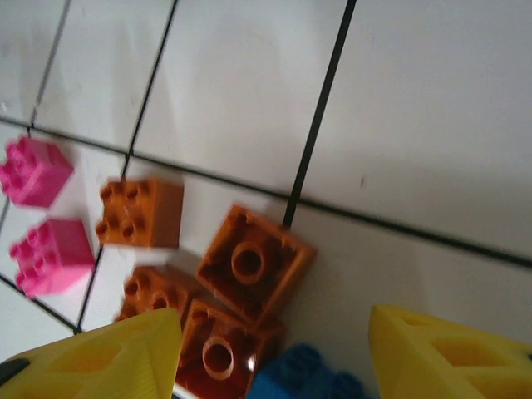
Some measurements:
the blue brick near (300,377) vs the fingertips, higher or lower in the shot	Lower.
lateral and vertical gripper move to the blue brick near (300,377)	Right 0.9 centimetres; down 2.2 centimetres.
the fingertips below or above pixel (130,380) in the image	Above.
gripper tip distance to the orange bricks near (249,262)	3.2 centimetres.
